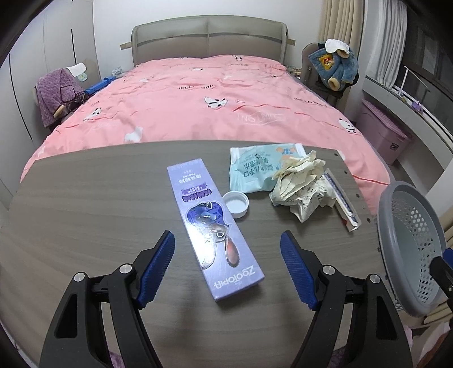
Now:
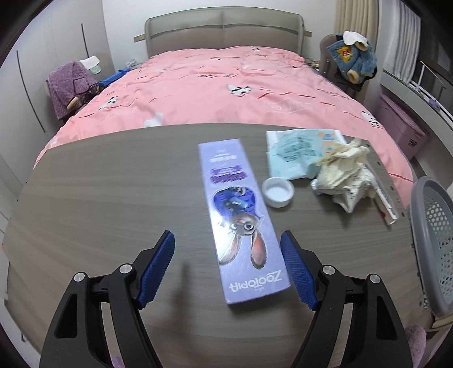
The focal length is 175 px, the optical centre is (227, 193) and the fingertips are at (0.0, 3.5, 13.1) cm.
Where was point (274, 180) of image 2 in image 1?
[232, 193]
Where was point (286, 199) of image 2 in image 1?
[242, 210]
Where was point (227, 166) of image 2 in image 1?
[194, 185]
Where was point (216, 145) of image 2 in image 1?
[182, 167]
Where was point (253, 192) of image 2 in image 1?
[220, 205]
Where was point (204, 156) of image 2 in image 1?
[173, 178]
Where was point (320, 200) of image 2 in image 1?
[277, 210]
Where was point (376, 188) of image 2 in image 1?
[334, 197]
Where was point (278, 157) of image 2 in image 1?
[239, 173]
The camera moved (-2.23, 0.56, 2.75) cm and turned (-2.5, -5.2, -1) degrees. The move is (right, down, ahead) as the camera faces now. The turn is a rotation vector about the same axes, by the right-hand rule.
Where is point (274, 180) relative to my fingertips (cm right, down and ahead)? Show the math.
Same point in image 1: (232, 193)
Lens distortion: small
With the camera's turn undone = (232, 193) rotated by (2.5, 5.2, 1) degrees = (248, 186)
Shift in x = 248 - 274 = -26 px
Pixels from centre = 248 - 227 = 21 px
Depth = (focal length · move right - pixels from centre · move ahead) / shift = (175 · (-2.23) - 21 · 2.75) / (-26) = (-390.25 - 57.75) / (-26) = -448 / (-26) = 17.2 cm
Right of the camera = (x - centre x) · depth / focal length = (274 - 227) · 17.2 / 175 = 4.6 cm
Down from the camera = (y - centre y) · depth / focal length = (180 - 193) · 17.2 / 175 = -1.3 cm
Offset = (right, down, depth) - fingertips = (4.6, -1.3, 17.2) - (0.0, 3.5, 13.1) = (4.6, -4.8, 4.1) cm
Between the fingers? no
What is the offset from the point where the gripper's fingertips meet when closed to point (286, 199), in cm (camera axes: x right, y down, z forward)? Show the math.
Same point in image 1: (242, 210)
Lens distortion: too large to triangulate
Depth ≈ 15.7 cm
Right of the camera ≈ 5.6 cm
Down from the camera ≈ 0.5 cm
Offset = (right, down, depth) - fingertips = (5.6, 0.5, 15.7) - (0.0, 3.5, 13.1) = (5.6, -3.0, 2.6) cm
Between the fingers? no
